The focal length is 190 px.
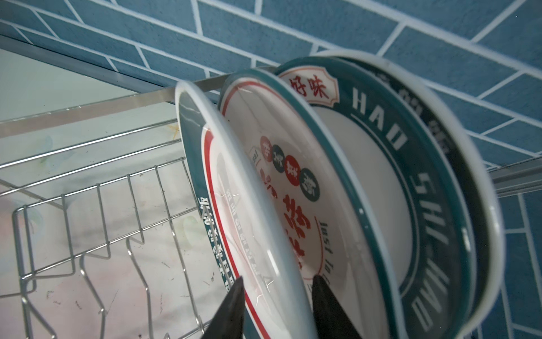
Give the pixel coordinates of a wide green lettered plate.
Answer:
(381, 181)

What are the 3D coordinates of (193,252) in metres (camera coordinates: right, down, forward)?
(-0.099, 0.085, 0.231)

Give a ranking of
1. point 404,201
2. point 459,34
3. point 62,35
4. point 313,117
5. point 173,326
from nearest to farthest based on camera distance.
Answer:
1. point 313,117
2. point 404,201
3. point 459,34
4. point 173,326
5. point 62,35

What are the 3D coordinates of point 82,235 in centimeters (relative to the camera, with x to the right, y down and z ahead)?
(-21.9, 6.0, 21.5)

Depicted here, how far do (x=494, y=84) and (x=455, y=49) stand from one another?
0.066m

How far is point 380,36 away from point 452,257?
187 mm

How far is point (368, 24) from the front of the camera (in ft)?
0.564

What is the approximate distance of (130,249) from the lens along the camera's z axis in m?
0.219

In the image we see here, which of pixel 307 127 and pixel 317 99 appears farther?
pixel 317 99

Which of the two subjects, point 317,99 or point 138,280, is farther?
point 138,280

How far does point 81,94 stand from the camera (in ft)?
0.852

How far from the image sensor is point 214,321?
0.068 metres

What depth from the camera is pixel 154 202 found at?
23.9cm

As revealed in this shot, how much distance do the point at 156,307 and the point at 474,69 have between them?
0.401 meters

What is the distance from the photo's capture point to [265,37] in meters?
0.203

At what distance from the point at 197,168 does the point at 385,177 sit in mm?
161

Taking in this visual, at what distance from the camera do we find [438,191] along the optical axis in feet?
0.242

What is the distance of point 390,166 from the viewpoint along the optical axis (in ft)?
0.303
